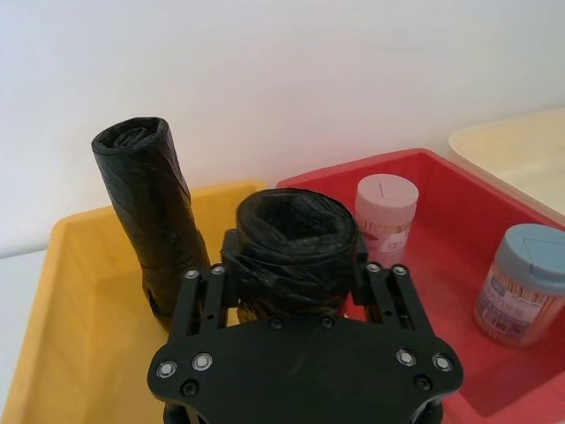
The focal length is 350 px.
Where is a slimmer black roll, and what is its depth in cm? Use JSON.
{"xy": [134, 150], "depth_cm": 17.4}
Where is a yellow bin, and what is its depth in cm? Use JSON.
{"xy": [93, 339], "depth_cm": 26.6}
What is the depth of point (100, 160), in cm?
17.6
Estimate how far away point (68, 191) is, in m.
0.319
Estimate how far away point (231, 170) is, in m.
0.380
